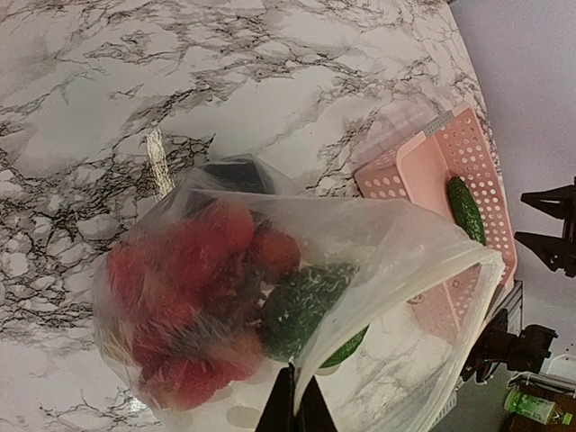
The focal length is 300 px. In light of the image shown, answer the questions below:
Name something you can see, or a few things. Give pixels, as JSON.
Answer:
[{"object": "green vegetable", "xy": [301, 310]}]

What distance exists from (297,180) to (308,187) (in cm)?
1.5

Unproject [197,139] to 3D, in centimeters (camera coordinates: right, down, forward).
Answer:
(-9.2, -7.9, 27.6)

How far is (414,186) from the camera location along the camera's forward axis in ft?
1.33

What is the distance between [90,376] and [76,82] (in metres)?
0.28

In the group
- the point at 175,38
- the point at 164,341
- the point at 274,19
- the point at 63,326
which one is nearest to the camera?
the point at 164,341

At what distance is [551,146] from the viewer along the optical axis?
468 millimetres

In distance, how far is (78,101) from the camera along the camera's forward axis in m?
0.22

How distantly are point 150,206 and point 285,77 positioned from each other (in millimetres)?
203

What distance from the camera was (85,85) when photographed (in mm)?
223

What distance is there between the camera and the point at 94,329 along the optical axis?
217mm

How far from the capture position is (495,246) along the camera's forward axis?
1.476ft

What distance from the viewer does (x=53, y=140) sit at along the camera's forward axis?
0.21 m

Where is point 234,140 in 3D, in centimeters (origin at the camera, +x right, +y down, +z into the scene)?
(-5.9, -8.1, 29.3)

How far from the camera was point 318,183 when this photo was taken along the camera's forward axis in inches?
13.24

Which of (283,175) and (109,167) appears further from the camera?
(283,175)

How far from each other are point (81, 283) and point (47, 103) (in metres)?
0.17

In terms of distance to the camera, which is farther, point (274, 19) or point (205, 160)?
point (274, 19)
